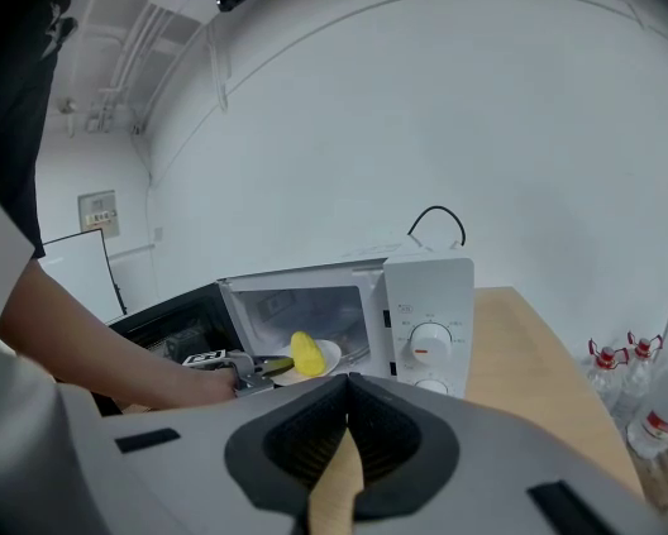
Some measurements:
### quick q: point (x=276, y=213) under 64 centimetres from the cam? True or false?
false

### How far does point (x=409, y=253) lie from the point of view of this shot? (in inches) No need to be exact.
8 inches

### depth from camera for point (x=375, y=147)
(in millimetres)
617 millimetres

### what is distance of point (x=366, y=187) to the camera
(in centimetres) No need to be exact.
67 centimetres

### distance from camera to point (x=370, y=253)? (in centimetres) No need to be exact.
23 centimetres

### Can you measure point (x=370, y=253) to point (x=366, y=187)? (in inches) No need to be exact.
21 inches

